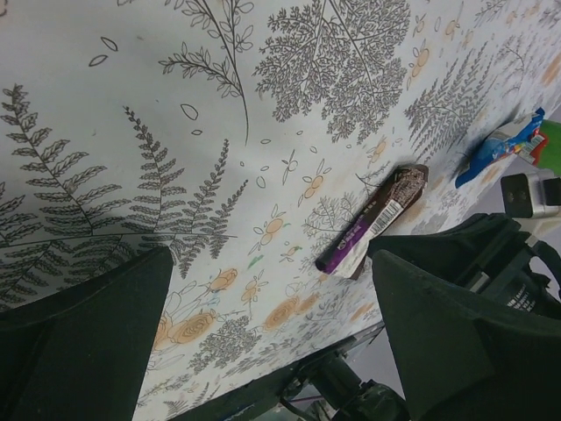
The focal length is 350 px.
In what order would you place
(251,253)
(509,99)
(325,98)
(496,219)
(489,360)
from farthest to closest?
(509,99) > (496,219) > (251,253) > (325,98) > (489,360)

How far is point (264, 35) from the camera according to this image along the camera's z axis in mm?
121

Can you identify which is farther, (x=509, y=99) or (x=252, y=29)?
(x=509, y=99)

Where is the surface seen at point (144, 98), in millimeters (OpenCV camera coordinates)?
(-40, -36, 107)

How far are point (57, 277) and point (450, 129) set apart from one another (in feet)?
1.03

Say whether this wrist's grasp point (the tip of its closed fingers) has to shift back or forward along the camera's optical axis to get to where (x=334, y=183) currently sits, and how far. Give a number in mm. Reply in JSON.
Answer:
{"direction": "forward", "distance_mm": 73}

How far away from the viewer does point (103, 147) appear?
10.8 cm

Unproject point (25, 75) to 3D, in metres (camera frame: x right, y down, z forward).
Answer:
(-0.061, -0.034, 0.084)

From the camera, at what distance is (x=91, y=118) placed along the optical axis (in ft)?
0.33

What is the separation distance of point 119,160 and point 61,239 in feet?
0.11

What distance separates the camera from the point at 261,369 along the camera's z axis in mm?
369

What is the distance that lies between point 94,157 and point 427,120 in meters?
0.24

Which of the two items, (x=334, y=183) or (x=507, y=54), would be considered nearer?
(x=334, y=183)

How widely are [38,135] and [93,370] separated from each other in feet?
0.21

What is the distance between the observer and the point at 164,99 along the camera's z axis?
0.11m

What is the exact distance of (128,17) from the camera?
90 mm

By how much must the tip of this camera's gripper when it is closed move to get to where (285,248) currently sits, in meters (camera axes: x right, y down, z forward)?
(0.009, 0.006, 0.083)

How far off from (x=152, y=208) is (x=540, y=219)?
324 mm

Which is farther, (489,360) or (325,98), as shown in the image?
(325,98)

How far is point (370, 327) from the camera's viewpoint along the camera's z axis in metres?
0.69

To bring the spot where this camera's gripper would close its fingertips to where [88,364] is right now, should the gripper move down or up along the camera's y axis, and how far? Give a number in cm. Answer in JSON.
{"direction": "down", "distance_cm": 1.9}

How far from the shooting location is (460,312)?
0.08 metres

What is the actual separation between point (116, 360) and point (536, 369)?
3.95 inches

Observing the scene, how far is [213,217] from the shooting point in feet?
0.54

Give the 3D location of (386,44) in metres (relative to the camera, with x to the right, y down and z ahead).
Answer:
(0.056, -0.084, 0.170)

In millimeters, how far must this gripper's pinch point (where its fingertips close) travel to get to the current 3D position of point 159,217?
49

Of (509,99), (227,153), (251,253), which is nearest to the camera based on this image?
(227,153)
